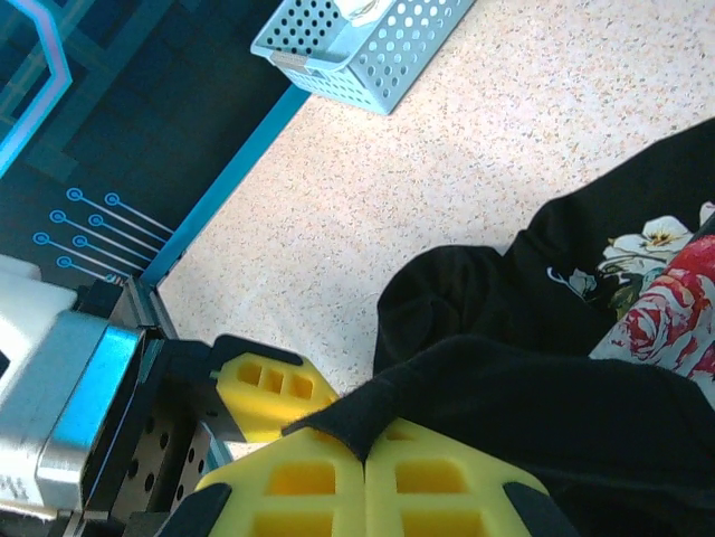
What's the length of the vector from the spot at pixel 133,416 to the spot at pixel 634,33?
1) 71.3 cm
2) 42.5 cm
2)
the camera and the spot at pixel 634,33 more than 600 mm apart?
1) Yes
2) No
2)
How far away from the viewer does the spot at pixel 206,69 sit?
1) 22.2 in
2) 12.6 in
1)
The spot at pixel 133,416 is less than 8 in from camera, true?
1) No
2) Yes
2)
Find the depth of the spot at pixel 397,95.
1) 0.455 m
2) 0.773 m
1)
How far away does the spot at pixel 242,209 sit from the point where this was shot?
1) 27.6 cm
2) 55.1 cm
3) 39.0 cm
2)
